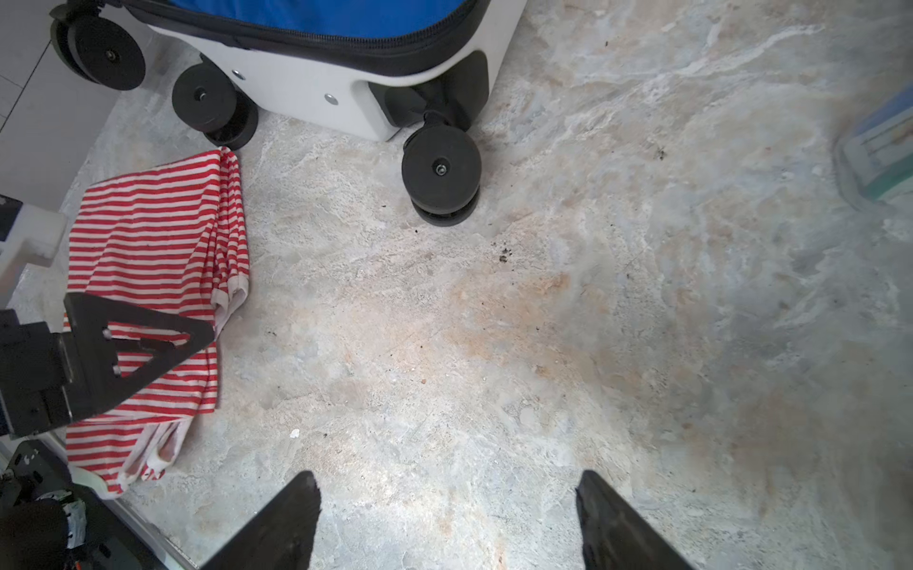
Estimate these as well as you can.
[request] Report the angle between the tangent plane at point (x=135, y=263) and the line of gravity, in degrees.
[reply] 79 deg
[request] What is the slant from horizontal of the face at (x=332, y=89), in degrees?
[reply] 88 deg
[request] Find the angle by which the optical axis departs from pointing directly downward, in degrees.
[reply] 18 deg
